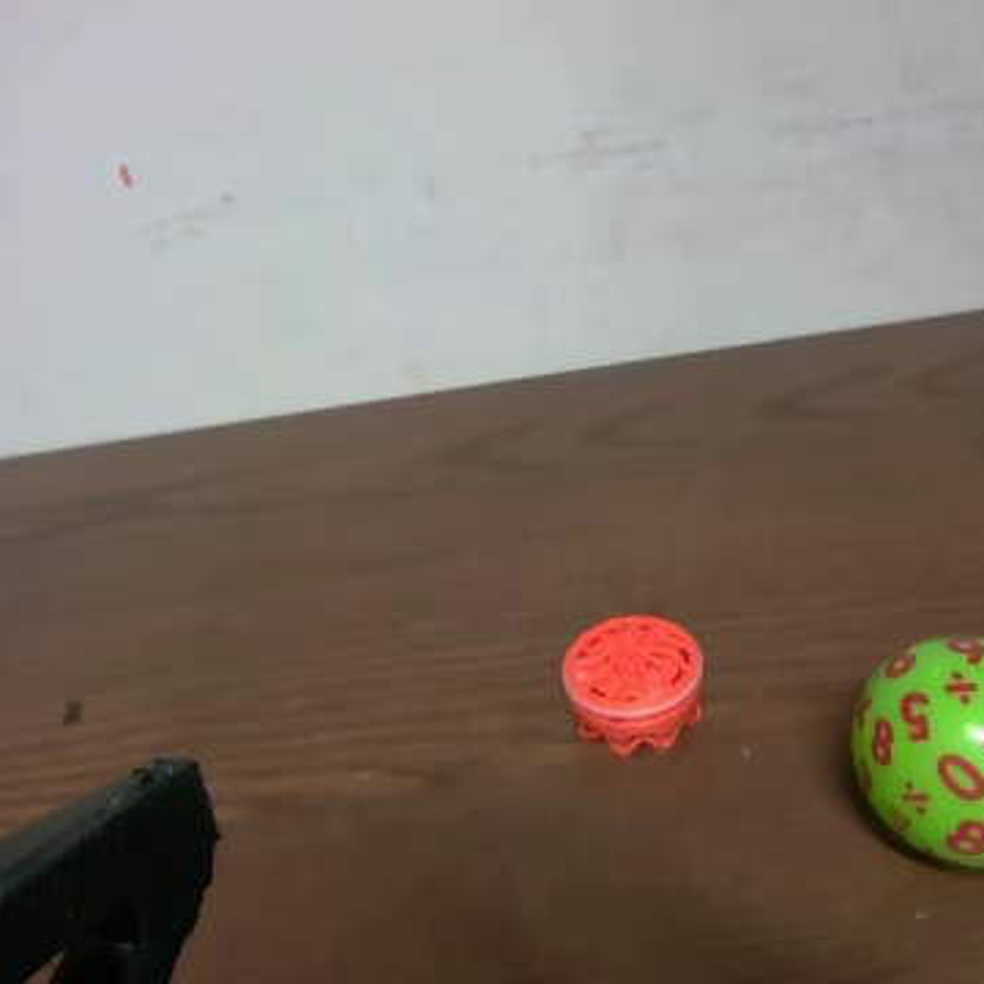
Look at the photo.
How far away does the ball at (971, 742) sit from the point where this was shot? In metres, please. 0.234
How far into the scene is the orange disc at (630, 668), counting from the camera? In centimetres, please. 32.1
